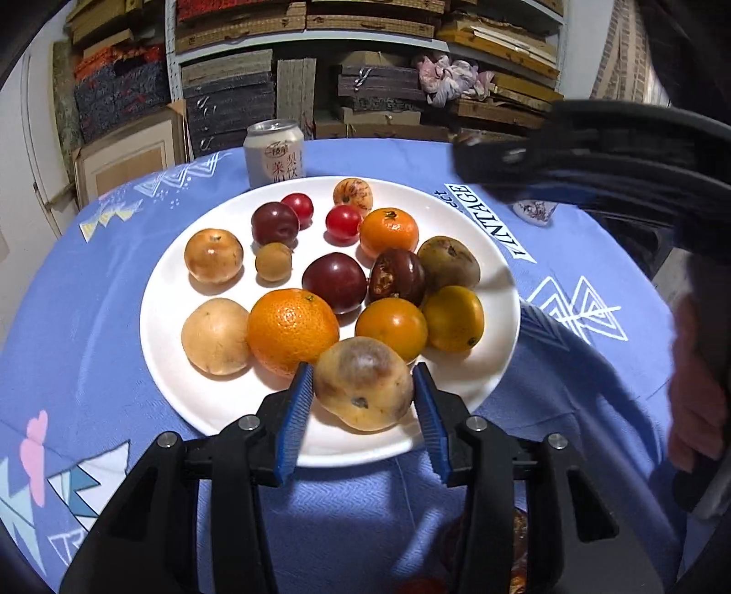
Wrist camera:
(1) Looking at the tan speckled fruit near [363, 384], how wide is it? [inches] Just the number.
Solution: 1.7
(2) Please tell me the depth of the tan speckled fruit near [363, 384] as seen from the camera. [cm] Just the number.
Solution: 10.2
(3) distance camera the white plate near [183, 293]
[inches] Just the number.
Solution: 6.9
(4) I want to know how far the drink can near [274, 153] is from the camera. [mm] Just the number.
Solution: 238
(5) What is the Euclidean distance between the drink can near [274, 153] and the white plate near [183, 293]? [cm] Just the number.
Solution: 15.8
